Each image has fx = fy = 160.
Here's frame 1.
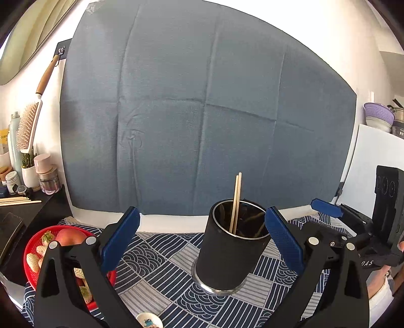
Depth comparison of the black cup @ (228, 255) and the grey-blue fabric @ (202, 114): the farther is the grey-blue fabric.
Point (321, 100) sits 399 millimeters from the camera.
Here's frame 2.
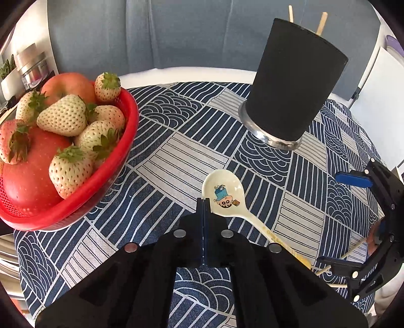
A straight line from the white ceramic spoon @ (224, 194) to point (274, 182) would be 67 millimeters long.
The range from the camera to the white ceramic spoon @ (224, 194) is 147 millimeters.
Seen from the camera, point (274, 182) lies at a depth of 168 millimeters.
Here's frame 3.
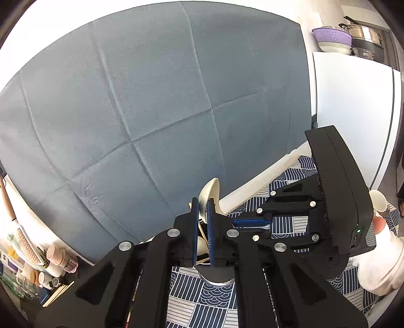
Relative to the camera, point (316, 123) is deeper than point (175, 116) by 341 millimeters.
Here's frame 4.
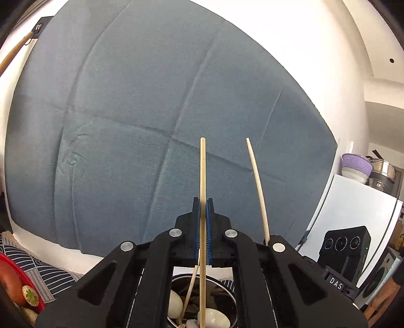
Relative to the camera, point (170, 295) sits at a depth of 137 millimeters.
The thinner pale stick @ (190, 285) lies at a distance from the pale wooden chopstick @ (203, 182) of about 145 millimeters.
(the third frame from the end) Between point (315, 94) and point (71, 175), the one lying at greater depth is point (315, 94).
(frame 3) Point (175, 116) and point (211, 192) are 246 millimeters apart.
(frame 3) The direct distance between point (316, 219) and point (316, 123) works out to 826 millimeters.
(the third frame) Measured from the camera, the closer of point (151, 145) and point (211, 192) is point (211, 192).
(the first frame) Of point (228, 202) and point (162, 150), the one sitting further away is point (162, 150).
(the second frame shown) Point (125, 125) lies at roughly 121 millimeters from the camera.
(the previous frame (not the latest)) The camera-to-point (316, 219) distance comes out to 113 millimeters.
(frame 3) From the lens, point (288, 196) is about 155 millimeters away.
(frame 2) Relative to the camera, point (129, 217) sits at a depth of 125 millimeters.
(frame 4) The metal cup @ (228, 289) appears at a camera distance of 159 millimeters.
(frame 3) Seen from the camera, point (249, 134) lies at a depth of 465 millimeters.
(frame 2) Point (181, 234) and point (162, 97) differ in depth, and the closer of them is point (181, 234).
